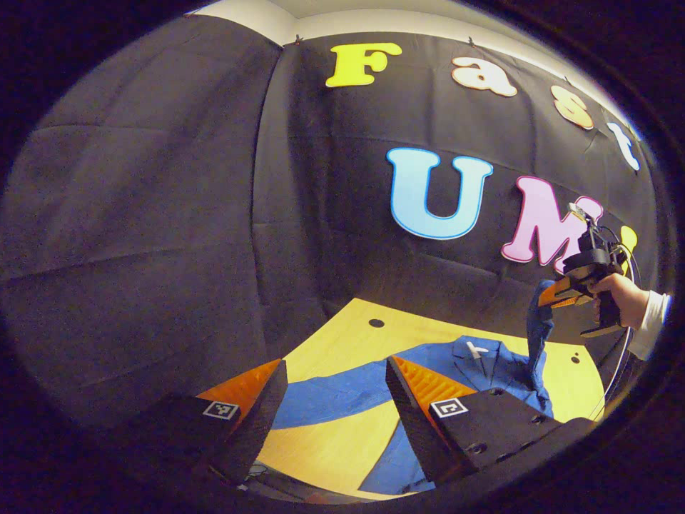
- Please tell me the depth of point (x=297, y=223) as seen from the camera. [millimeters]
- 796mm.
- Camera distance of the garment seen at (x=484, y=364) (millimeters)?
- 486mm.
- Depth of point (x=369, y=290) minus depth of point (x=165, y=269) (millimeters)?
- 330mm.
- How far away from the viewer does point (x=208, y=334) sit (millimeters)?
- 594mm.
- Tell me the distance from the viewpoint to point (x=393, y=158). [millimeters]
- 624mm.
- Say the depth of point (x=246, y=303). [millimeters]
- 721mm.
